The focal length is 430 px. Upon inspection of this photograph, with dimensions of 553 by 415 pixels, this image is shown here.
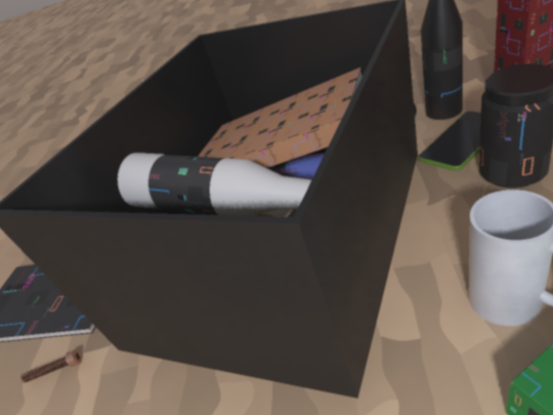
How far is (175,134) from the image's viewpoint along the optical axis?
604 millimetres

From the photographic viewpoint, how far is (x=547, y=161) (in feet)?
1.676

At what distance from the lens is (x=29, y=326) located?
0.585 metres

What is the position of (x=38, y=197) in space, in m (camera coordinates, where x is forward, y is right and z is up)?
(0.426, -0.228, 0.008)

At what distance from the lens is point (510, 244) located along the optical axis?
1.082ft

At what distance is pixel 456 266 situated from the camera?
1.524ft

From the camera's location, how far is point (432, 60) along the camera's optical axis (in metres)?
0.654

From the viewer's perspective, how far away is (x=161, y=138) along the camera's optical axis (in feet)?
1.897

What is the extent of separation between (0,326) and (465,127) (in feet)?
2.413

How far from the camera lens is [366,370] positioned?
1.311ft

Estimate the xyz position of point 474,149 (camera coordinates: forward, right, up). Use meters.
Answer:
(0.607, 0.286, 0.082)

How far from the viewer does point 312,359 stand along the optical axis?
0.359 meters

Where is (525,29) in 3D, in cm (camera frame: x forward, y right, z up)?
(57.4, 33.4, 23.6)
